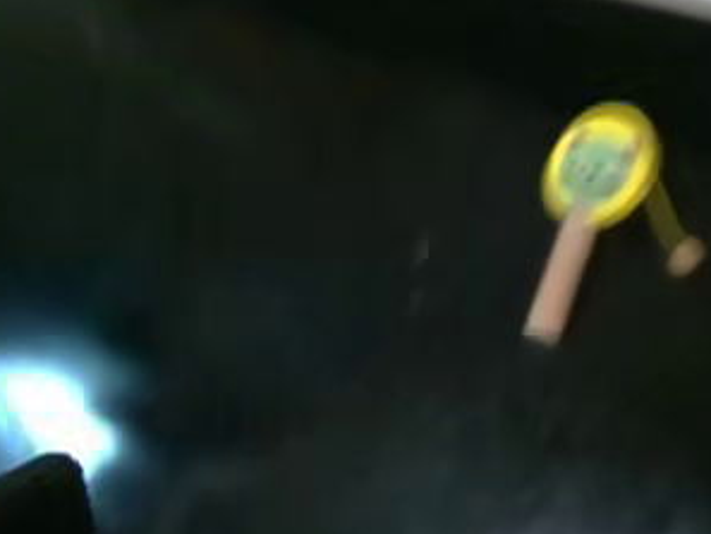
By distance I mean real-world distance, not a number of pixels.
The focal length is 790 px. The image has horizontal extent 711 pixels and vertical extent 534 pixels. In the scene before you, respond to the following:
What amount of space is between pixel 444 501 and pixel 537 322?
3.39 inches

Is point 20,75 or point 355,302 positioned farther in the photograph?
point 20,75

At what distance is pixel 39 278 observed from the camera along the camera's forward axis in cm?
46.5

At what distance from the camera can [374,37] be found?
0.415 metres

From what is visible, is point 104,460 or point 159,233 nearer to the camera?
point 104,460

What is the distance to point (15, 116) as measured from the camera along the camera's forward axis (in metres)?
0.512

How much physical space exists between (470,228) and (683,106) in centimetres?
11.2

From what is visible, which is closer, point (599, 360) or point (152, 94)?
point (599, 360)

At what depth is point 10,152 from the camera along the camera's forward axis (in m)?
0.506

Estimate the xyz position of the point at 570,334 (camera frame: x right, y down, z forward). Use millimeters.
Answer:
(93, 29, 331)

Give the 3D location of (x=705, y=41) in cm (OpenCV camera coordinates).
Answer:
(16.0, -10.3, 33.8)

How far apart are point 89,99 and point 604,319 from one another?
0.334 m

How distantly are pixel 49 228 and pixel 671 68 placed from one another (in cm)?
35.1

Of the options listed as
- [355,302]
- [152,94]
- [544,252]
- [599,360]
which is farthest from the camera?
[152,94]

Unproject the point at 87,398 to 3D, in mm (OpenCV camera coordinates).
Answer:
(-136, 67, 429)

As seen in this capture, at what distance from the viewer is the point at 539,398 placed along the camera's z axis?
0.329m

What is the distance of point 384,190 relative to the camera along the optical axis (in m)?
0.389

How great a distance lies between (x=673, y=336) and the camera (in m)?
0.313

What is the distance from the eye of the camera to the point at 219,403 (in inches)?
15.53

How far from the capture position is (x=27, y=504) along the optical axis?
0.090 meters

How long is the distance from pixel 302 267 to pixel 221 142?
0.306 ft

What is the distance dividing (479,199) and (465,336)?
0.065 meters

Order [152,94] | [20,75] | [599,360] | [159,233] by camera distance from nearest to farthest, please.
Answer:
[599,360] → [159,233] → [152,94] → [20,75]
